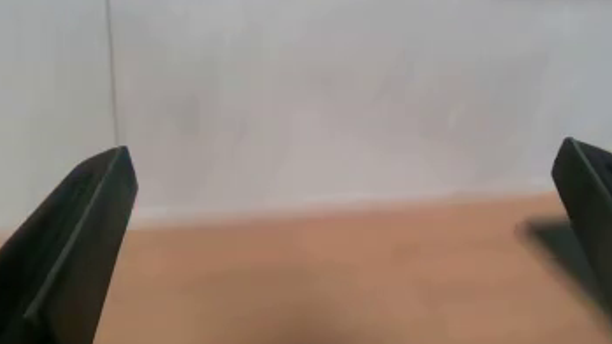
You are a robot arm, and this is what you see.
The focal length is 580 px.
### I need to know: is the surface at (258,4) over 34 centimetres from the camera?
yes

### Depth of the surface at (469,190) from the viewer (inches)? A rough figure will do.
Around 33 inches.

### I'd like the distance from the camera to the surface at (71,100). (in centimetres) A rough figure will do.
Roughly 61 centimetres.

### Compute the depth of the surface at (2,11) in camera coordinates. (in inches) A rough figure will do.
It's about 21 inches away.

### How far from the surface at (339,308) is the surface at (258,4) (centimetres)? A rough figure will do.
I'd say 34 centimetres.

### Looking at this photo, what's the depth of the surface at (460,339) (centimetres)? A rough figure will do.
About 61 centimetres from the camera.

